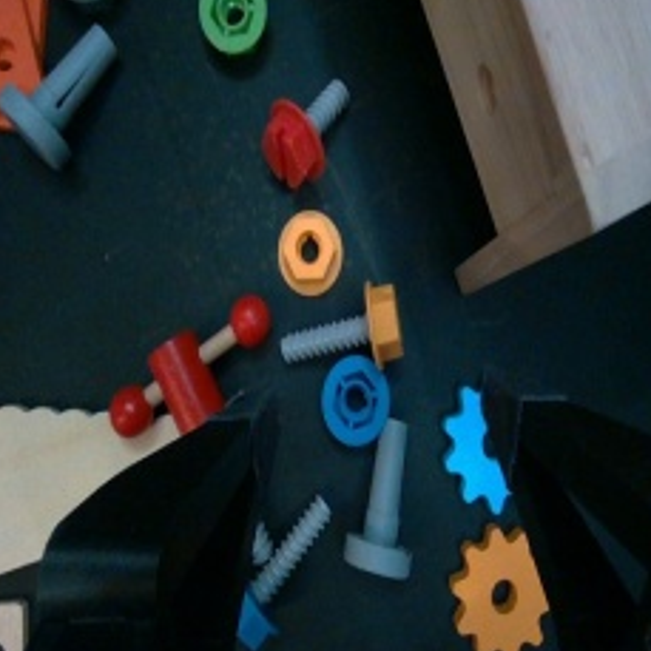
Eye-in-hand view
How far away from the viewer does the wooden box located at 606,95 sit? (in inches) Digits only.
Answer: 4.6
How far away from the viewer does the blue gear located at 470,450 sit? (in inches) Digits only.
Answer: 9.2
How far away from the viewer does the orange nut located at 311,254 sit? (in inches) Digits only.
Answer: 9.5
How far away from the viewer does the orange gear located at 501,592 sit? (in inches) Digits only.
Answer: 9.4
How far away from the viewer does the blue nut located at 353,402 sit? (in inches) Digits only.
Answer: 9.2
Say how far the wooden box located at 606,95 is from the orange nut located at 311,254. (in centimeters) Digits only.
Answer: 15.6
